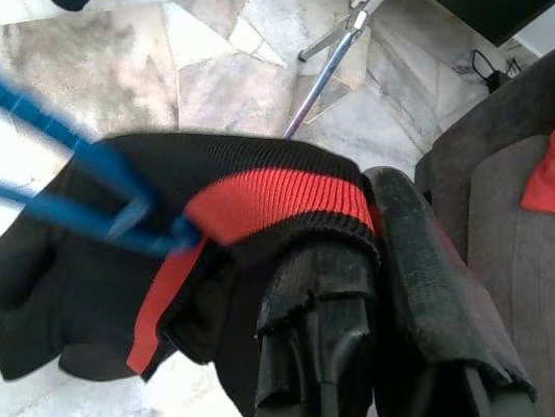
Which sits in front relative to the camera, the point at (85, 414) or the point at (133, 24)?
=> the point at (85, 414)
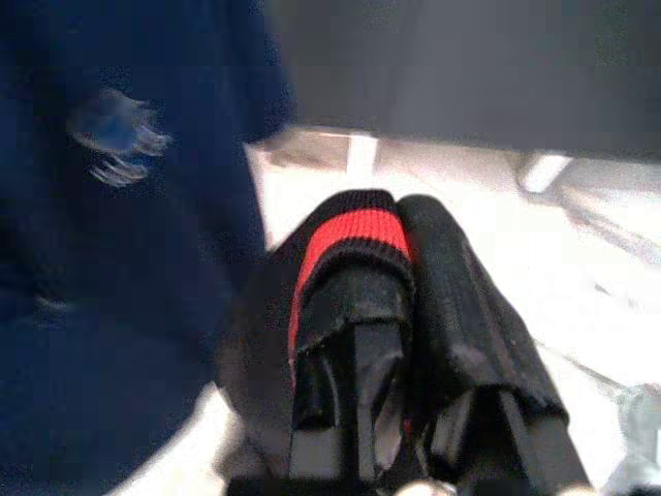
Which sits in front relative to the camera, the point at (629, 465) or the point at (631, 182)?
=> the point at (629, 465)
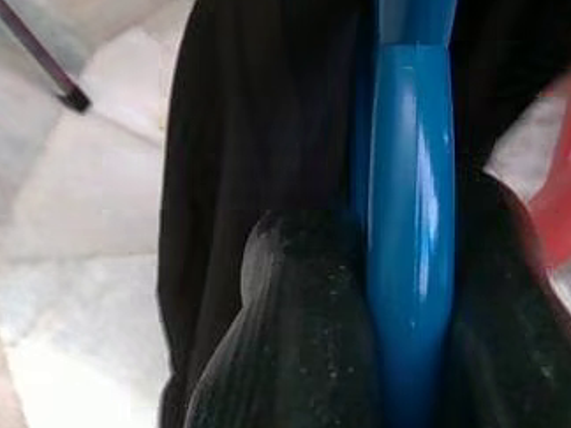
Which sits in front relative to the camera, the point at (386, 368) or the point at (78, 44)?
=> the point at (386, 368)
